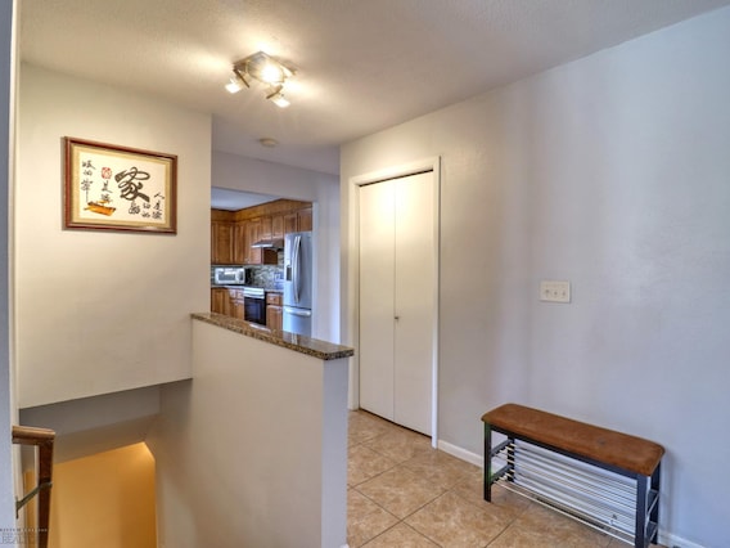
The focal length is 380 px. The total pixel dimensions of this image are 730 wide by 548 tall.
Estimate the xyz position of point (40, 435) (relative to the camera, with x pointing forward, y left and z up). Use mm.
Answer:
(1070, 875, -436)

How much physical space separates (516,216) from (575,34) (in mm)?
949

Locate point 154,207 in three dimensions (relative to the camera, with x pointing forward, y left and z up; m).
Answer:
(2.69, 1.44, 0.46)

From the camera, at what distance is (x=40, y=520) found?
3.83ft

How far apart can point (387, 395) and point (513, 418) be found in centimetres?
134

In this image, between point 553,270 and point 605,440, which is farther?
point 553,270

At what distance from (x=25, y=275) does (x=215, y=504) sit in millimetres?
1824

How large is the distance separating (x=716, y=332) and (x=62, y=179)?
3566mm

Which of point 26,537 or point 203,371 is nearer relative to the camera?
point 26,537

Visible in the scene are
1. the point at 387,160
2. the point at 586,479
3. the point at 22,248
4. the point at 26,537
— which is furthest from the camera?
the point at 387,160

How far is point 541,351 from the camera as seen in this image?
2160mm

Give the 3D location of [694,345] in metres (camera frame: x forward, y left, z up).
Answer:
(1.64, -1.49, -0.32)

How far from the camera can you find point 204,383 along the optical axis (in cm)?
267

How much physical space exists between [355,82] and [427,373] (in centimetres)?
207

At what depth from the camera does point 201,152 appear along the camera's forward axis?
9.42ft

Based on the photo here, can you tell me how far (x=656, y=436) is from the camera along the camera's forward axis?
5.72 feet

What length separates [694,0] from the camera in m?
1.52

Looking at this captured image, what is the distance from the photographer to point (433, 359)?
2.74m

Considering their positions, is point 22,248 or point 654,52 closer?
point 654,52

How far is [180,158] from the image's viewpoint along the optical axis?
279 centimetres

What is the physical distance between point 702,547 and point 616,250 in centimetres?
138

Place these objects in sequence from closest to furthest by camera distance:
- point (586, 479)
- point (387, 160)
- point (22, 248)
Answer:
point (586, 479)
point (22, 248)
point (387, 160)

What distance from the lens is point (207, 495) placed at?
265 cm
